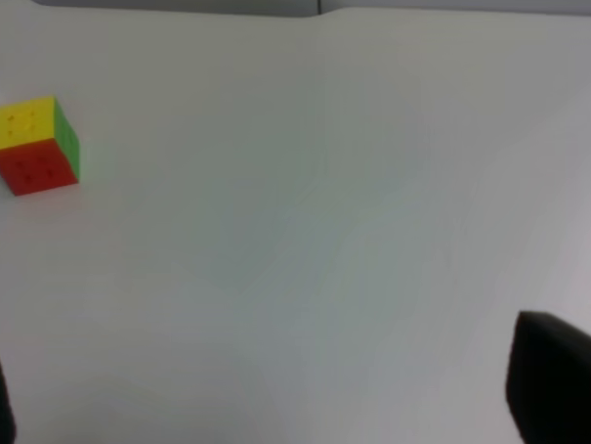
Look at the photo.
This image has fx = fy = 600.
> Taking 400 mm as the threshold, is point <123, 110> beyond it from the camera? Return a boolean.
true
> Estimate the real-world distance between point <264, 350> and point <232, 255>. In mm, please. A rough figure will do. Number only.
85
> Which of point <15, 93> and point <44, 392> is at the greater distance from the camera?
point <15, 93>
